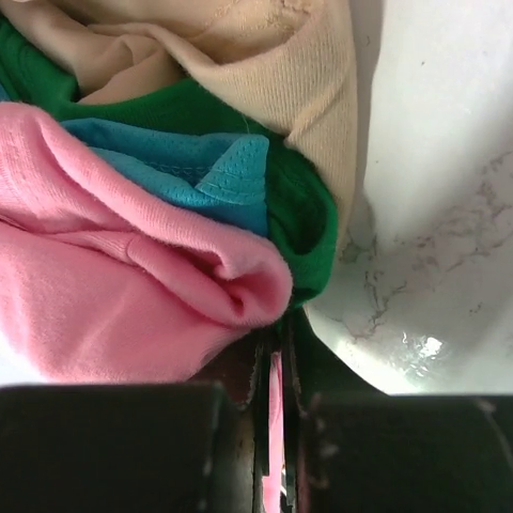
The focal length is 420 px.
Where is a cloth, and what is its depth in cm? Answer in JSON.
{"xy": [105, 282], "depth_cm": 9.7}
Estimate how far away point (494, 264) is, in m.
0.083
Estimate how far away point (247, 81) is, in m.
0.088
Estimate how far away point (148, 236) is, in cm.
9.9
